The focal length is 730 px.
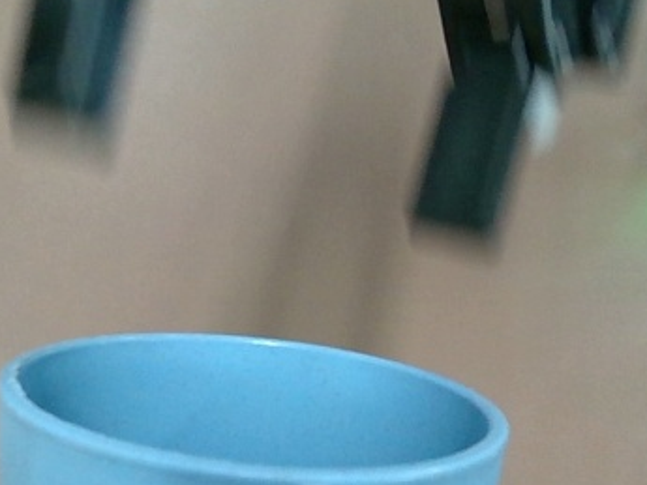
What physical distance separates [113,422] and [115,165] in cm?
50.6

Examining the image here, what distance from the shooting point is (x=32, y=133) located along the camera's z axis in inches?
23.52

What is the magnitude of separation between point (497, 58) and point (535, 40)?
13 mm

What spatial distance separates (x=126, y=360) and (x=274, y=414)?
1.28 inches

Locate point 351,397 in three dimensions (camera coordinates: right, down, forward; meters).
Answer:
(0.006, 0.031, 0.142)

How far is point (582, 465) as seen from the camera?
2.115 feet

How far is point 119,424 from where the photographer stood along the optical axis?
0.135m

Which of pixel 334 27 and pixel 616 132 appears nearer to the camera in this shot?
pixel 334 27

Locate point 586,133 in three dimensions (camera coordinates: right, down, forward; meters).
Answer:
(0.293, -0.120, 0.842)

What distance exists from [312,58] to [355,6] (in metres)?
0.098

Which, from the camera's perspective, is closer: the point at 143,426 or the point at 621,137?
the point at 143,426

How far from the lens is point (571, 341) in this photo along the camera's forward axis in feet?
2.303

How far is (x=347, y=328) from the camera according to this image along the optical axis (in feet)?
2.042

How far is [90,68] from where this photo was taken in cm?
20.2

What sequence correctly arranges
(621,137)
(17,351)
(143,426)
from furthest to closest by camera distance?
(621,137) > (17,351) > (143,426)

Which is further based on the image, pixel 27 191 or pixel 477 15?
pixel 27 191

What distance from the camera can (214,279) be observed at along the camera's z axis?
1.960 ft

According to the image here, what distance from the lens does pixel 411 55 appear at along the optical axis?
2.610ft

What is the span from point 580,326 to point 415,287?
7.05 inches

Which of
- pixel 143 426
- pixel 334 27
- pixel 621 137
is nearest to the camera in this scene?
pixel 143 426

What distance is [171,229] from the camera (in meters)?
0.604

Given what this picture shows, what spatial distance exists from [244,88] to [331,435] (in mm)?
586

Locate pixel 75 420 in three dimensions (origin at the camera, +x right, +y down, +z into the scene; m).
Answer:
(-0.045, 0.032, 0.126)
